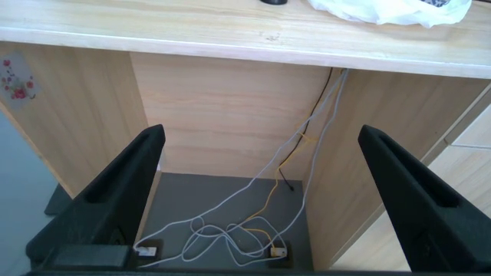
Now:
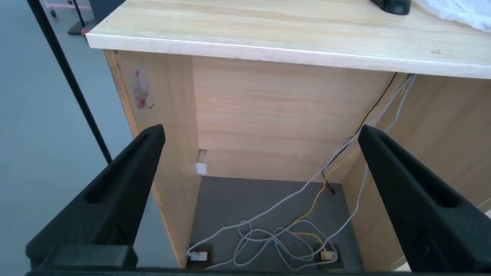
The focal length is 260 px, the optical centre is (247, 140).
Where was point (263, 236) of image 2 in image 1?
[214, 232]
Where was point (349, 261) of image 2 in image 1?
[299, 258]
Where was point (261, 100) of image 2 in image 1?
[204, 96]
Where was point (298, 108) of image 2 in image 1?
[242, 103]
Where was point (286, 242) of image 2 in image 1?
[237, 238]
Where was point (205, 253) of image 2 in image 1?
[154, 248]
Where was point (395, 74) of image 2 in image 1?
[331, 69]
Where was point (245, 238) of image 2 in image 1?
[195, 234]
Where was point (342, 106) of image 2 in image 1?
[286, 101]
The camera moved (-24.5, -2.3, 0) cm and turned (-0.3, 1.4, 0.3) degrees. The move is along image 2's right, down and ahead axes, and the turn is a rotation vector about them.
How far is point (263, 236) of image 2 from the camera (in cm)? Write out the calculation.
Match in image 1: (214, 232)
Lens distortion: small
With the camera's turn undone = (214, 232) rotated by (0.3, -1.4, -0.3) degrees = (208, 231)
Parallax in x = 208 − 263 = -55 px
Pixels from centre = 208 − 247 = -39 px
Depth = (focal length × move right − pixels from centre × move ahead) / parallax = (260 × (-24.5) − (-39) × 0) / (-55) = (-6370 − 0) / (-55) = -6370 / (-55) = 115.8 cm
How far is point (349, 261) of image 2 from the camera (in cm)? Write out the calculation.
Match in image 1: (299, 258)
Lens distortion: small
With the camera's turn undone = (299, 258) rotated by (0.3, -1.4, -0.3) degrees = (293, 256)
Parallax in x = 293 − 349 = -56 px
Pixels from centre = 293 − 247 = 46 px
Depth = (focal length × move right − pixels from centre × move ahead) / parallax = (260 × (-24.5) − 46 × 0) / (-56) = (-6370 − 0) / (-56) = -6370 / (-56) = 113.8 cm
